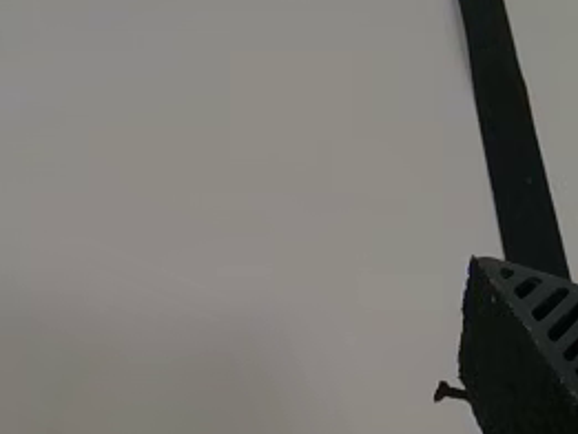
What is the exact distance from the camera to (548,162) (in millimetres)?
387

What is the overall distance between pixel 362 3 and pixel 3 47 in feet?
0.599

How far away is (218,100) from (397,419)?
0.585 ft

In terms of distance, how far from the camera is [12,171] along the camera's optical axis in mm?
372

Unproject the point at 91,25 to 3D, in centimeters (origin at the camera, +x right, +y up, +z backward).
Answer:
(-10.0, 9.6, -44.3)

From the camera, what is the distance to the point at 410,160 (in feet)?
1.264

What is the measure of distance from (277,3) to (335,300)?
0.192 meters

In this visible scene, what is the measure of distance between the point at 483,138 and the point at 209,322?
0.510 ft

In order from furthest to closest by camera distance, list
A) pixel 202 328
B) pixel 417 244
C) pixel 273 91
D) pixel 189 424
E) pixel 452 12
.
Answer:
pixel 452 12 → pixel 273 91 → pixel 417 244 → pixel 202 328 → pixel 189 424

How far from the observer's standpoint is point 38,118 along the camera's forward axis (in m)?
0.395

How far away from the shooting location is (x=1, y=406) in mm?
295

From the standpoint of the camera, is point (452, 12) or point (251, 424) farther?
point (452, 12)

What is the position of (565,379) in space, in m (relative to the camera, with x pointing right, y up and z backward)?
(0.029, -0.017, -0.092)

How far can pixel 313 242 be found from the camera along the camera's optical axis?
351mm

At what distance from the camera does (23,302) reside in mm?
326

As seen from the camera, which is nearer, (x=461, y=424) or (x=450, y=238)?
(x=461, y=424)

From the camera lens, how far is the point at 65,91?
1.339 ft

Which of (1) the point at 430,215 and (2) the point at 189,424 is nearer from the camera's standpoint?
(2) the point at 189,424

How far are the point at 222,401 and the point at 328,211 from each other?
3.92 inches

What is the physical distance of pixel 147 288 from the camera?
0.332 meters

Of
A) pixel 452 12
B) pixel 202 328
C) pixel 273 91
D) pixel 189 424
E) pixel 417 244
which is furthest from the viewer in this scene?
pixel 452 12

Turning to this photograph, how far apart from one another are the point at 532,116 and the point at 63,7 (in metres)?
0.239

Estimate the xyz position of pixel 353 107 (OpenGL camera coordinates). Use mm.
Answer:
(29, 49, -408)
